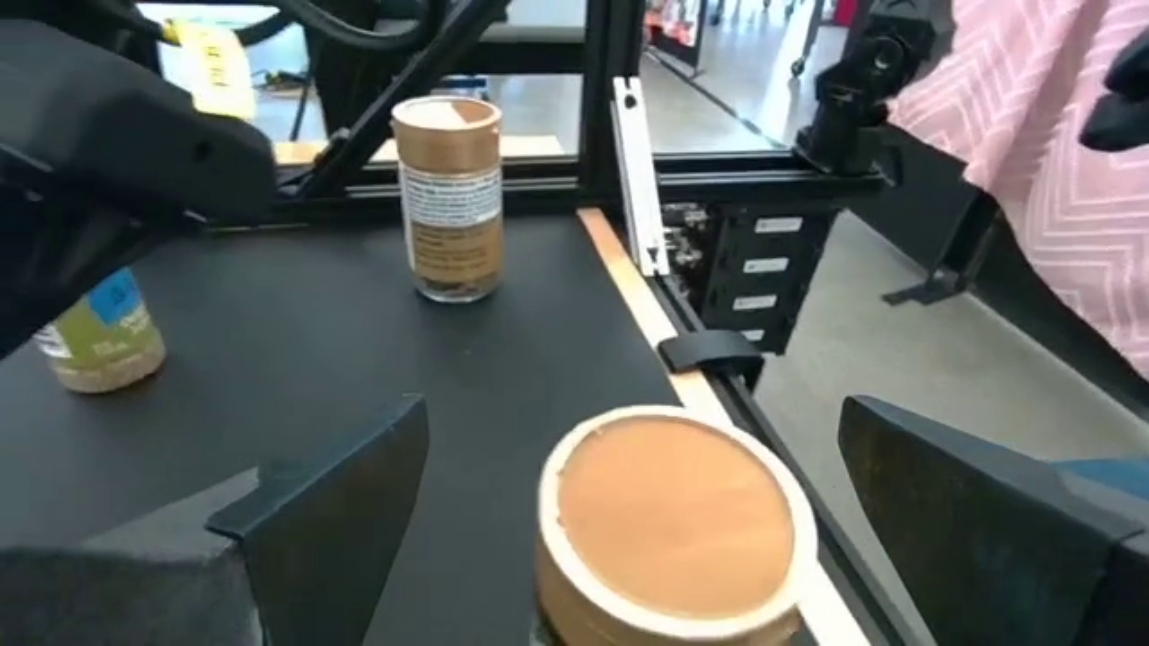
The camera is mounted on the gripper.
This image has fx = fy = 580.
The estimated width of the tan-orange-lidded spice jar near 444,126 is 2.2 in.
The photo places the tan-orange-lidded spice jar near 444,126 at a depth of 12.0 in.
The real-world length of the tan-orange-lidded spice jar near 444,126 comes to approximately 4.7 in.
